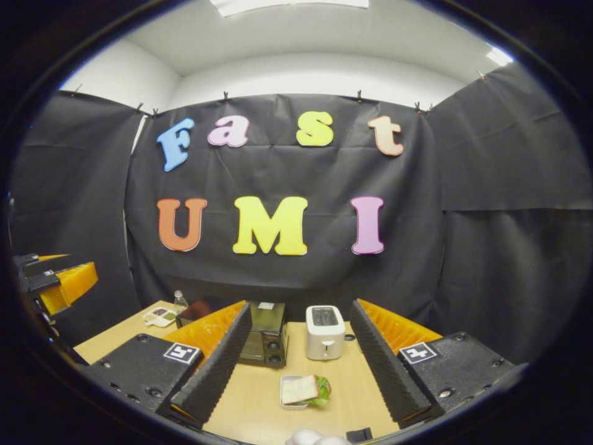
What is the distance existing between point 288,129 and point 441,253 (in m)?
1.098

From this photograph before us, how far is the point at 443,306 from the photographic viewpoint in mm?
719

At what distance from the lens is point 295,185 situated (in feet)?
3.039

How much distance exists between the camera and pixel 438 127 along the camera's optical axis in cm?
78.3

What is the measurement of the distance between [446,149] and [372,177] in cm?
50.1

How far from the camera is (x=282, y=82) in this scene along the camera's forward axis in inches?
37.69

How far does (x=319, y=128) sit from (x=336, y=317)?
0.983 meters

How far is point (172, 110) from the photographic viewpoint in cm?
92.5

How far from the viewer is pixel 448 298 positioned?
70.6 centimetres

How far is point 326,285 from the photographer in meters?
0.880

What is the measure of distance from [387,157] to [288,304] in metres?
0.976

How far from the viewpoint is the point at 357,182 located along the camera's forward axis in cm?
90.0

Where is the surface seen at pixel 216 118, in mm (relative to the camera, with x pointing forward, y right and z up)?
(927, -462, 689)

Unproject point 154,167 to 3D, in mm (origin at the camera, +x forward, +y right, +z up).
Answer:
(923, -863, 383)

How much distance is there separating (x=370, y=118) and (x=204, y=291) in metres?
1.398

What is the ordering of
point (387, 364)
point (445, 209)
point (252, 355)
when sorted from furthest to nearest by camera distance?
point (445, 209) → point (252, 355) → point (387, 364)

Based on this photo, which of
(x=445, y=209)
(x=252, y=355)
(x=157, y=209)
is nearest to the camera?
(x=252, y=355)

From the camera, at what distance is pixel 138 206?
0.911 meters

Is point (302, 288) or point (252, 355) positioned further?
point (302, 288)

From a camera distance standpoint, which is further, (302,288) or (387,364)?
(302,288)

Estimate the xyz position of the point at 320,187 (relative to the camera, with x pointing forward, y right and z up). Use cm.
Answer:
(92.0, 11.3, 18.8)

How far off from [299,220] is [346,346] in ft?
2.159
